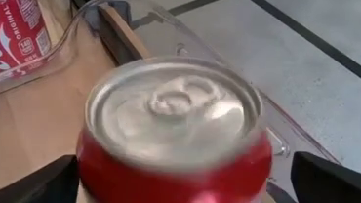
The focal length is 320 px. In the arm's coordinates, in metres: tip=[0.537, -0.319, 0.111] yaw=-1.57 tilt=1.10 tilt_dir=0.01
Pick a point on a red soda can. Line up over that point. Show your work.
Red soda can: pixel (175, 110)
Going straight down, the gripper lands at: (187, 173)
Gap right in the picture ≈ -0.005 m
Gap up in the picture ≈ 0.005 m
Picture right, in the arm's axes = (cos(yaw), sin(yaw)) = (cos(-1.57), sin(-1.57)) = (0.001, -1.000)
Picture up, in the arm's axes = (-sin(yaw), cos(yaw)) = (1.000, 0.001)
Move = gap right × picture right + gap up × picture up = -0.005 × (0.001, -1.000) + 0.005 × (1.000, 0.001) = (0.005, 0.005) m
New position = tip + move = (0.537, -0.319) + (0.005, 0.005) = (0.542, -0.314) m
Distance to move = √(0.005² + 0.005²) = 0.007 m
Lined up to begin with (within 0.02 m)? 0.007 < 0.02, so yes
